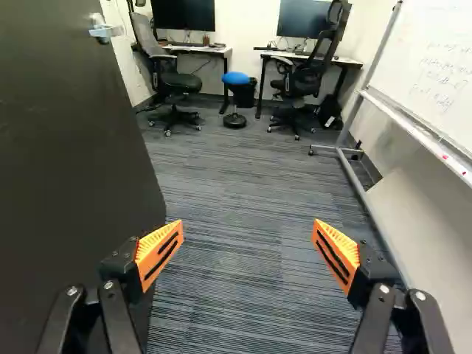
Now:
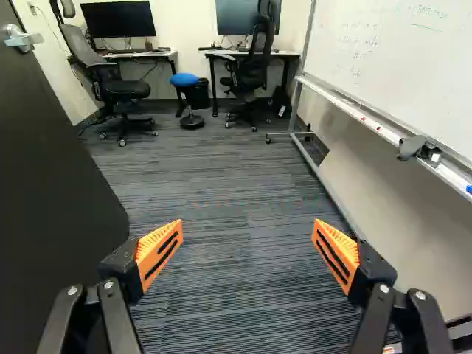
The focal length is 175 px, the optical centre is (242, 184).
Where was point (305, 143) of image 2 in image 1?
[352, 162]
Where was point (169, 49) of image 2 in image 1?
[224, 46]
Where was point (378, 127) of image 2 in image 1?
[464, 172]
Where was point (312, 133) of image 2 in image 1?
[361, 152]
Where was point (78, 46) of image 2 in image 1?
[143, 35]
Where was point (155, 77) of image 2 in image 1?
[206, 71]
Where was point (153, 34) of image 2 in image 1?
[213, 29]
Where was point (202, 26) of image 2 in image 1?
[262, 26]
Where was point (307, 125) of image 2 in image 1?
[357, 141]
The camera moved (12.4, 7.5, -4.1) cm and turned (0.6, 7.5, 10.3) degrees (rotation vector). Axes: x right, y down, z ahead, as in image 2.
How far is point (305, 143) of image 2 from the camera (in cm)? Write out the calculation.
Match in image 1: (352, 162)
Lens distortion: small
With the camera's turn undone = (352, 162) rotated by (-0.6, -7.5, -10.3) degrees = (317, 149)
Shift in x = 317 - 305 = 12 px
Pixels from centre = 317 - 242 = 75 px
Depth = (focal length · move right - pixels from centre · move ahead) / shift = (175 · 12.4 - 75 · (-4.1)) / 12 = (2170 - (-307.5)) / 12 = 2477.5 / 12 = 206.5 cm
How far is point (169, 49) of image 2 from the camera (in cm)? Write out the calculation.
Match in image 1: (224, 46)
Lens distortion: small
With the camera's turn undone = (224, 46) rotated by (-0.6, -7.5, -10.3) degrees = (176, 52)
Shift in x = 176 - 169 = 7 px, too small to triangulate
Depth ≈ 246.9 cm
